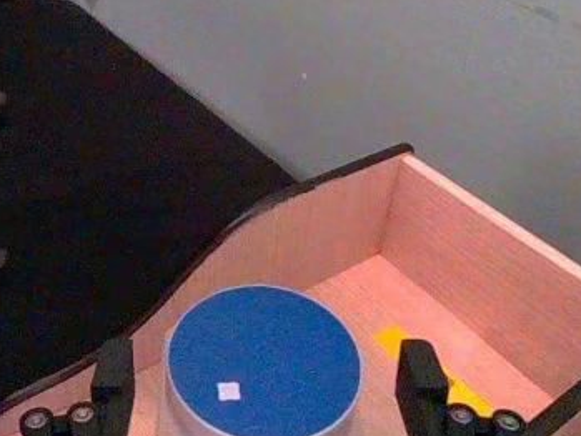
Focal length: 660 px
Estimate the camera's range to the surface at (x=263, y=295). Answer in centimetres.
18.7 centimetres or so.

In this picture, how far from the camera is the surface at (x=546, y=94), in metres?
It's roughly 0.315 metres from the lens.

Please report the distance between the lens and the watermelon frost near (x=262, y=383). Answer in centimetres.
16.4 centimetres or so.

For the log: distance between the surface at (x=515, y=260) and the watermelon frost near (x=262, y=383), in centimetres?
Around 12.1 centimetres, point to point.

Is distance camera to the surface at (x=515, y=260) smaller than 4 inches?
no

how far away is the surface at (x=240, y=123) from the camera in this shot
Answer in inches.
Estimated at 21.1 inches.

